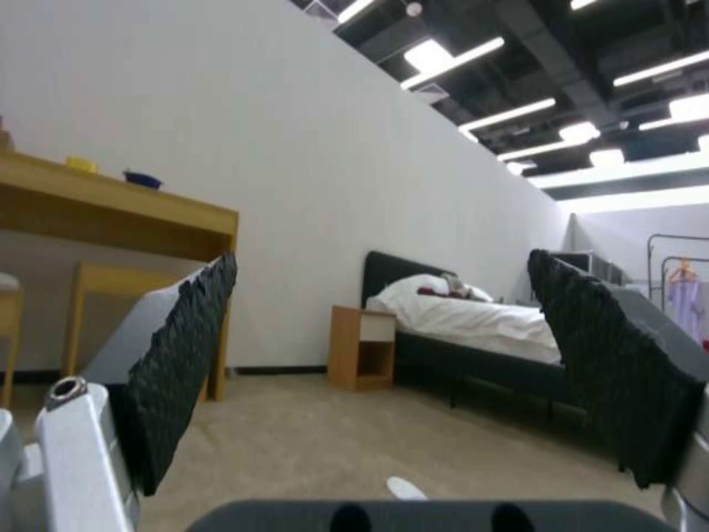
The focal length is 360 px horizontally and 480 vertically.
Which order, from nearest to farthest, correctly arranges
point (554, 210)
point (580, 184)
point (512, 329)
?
point (512, 329)
point (554, 210)
point (580, 184)

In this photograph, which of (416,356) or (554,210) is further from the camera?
(554,210)

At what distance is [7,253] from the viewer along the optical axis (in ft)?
5.310

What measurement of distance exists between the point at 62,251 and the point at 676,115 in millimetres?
7743

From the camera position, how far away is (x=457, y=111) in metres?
6.468

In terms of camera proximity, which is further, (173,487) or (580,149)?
(580,149)

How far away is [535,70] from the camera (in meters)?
5.558

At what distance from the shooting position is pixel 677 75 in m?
5.224

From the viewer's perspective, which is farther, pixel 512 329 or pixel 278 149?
pixel 278 149

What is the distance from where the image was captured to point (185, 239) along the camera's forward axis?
76.23 inches

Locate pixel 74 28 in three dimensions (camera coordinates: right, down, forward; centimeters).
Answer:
(-139.6, -87.8, 176.6)

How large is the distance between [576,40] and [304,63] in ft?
13.806

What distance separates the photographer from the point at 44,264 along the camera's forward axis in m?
1.700

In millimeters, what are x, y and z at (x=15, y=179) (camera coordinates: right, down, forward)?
(-1316, -249, 1378)

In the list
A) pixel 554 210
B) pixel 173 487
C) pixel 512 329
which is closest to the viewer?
pixel 173 487

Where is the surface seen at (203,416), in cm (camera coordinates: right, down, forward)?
(-68.5, 50.6, 160.3)

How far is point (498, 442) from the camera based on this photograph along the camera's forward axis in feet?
5.808

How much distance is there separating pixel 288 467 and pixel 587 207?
20.314ft

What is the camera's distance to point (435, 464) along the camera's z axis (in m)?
1.439

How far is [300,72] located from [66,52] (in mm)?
1338

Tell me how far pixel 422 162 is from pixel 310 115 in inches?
49.95

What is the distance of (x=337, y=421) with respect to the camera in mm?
1768

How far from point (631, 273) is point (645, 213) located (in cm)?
65.2
